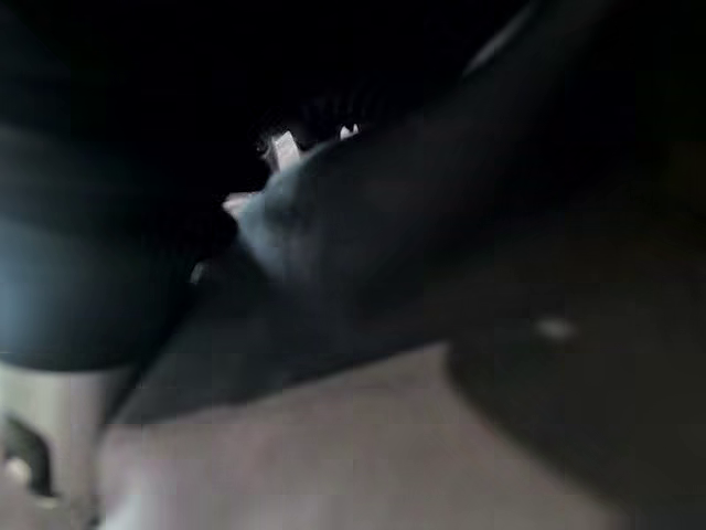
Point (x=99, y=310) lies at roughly 0.079 m from the camera.
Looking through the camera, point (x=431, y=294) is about 0.082 m away.
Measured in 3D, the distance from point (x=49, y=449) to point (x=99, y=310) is 0.036 m.
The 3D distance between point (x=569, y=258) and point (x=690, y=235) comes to 0.023 m.
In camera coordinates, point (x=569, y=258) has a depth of 0.078 m.
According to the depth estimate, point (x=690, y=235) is 0.073 m from the camera.
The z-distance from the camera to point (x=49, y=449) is 0.081 m.
